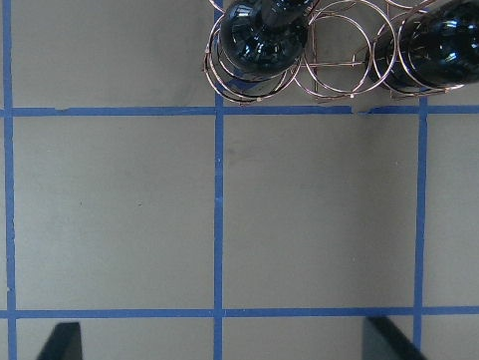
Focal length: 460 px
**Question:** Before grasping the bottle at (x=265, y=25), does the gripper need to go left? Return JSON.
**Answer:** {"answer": false}

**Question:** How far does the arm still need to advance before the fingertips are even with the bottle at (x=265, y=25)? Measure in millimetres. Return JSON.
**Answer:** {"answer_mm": 193}

